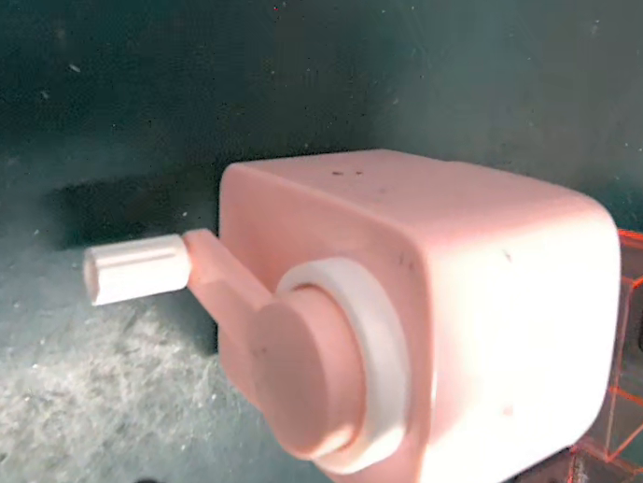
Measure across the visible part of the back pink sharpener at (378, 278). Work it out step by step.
Actual size ≈ 9.5 cm
Edge pixels: (230, 165), (581, 433)
Size in the image = √((581 − 230)² + (433 − 165)²) = 442 px
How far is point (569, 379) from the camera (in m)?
0.127
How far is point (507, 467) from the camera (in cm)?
12.0
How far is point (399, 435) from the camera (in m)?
0.108
